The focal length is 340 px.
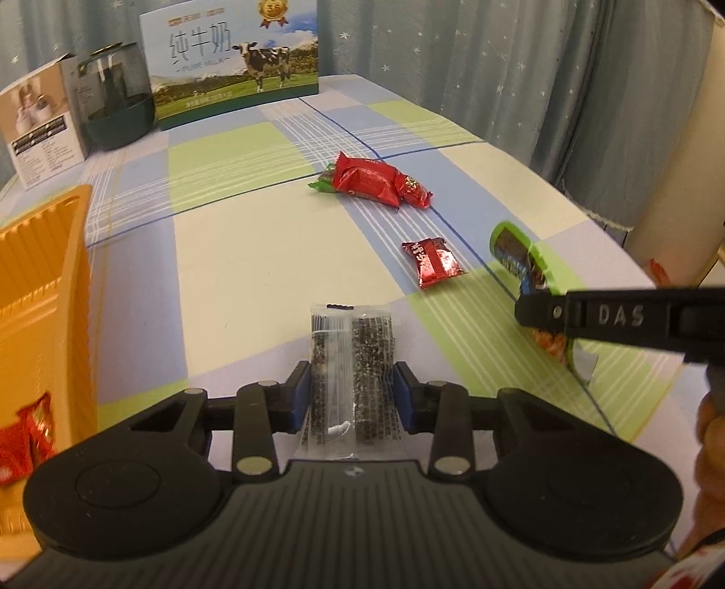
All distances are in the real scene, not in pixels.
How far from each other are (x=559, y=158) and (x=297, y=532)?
149.0 centimetres

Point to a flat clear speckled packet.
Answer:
[350, 363]

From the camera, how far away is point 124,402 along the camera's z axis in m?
0.163

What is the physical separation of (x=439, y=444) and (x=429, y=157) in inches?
13.69

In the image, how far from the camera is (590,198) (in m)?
0.997

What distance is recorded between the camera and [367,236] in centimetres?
26.4

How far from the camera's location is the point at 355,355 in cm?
15.5

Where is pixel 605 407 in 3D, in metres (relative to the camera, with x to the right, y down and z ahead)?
(0.163, 0.078, 0.164)

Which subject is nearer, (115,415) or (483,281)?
(115,415)

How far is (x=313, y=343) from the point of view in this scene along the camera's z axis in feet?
0.519

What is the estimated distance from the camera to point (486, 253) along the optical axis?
0.255 metres

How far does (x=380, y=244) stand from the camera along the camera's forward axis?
0.258 m

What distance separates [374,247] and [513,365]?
132 millimetres

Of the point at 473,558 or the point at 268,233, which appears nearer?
the point at 473,558

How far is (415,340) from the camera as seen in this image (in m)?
0.202

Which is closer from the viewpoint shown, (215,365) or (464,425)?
(464,425)

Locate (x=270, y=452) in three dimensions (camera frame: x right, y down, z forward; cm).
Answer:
(-1.8, 3.5, 6.5)

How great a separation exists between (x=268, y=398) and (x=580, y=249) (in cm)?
29.9
